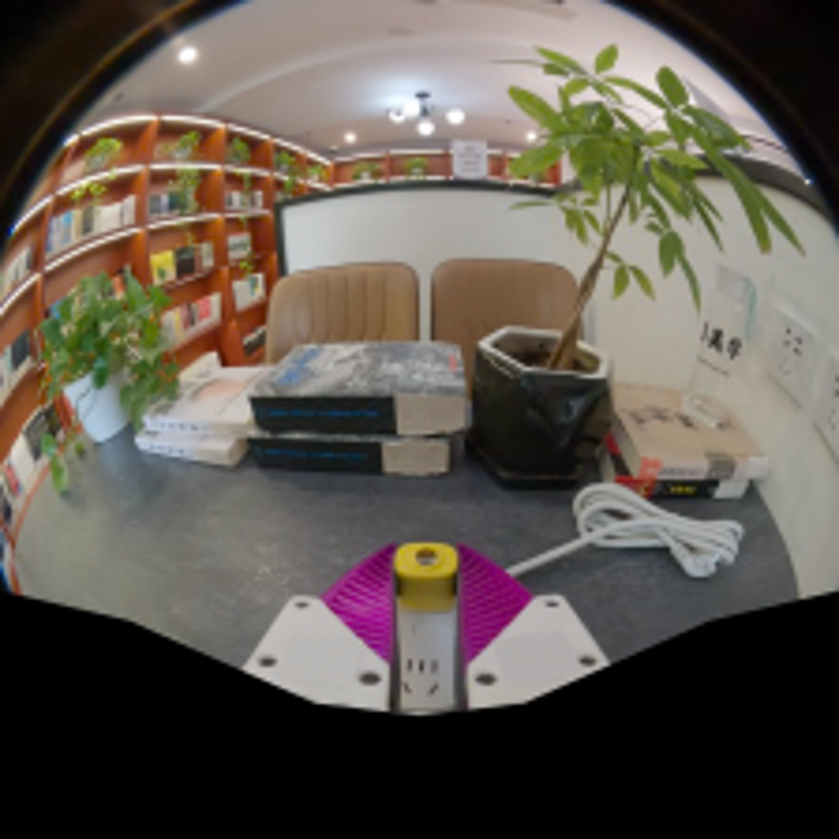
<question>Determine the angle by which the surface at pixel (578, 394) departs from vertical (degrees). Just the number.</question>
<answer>1</answer>
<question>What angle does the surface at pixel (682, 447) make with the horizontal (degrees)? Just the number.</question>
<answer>2</answer>
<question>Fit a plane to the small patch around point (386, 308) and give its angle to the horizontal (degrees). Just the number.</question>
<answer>76</answer>
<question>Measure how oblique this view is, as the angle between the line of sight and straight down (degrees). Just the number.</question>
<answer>58</answer>
